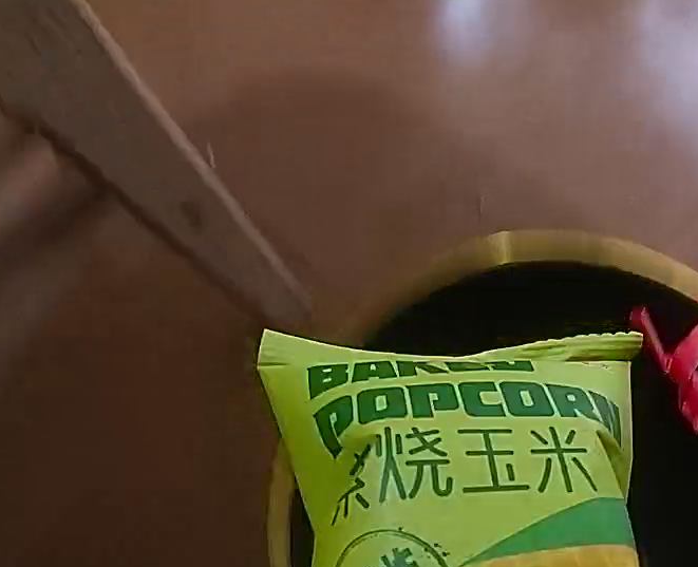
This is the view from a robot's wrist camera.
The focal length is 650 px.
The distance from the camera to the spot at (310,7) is 0.771 m.
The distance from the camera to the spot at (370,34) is 0.744 m.
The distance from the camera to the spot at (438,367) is 0.111 m.
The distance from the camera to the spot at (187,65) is 0.718 m.
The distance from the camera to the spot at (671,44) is 0.777 m.
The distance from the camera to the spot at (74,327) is 0.561 m.
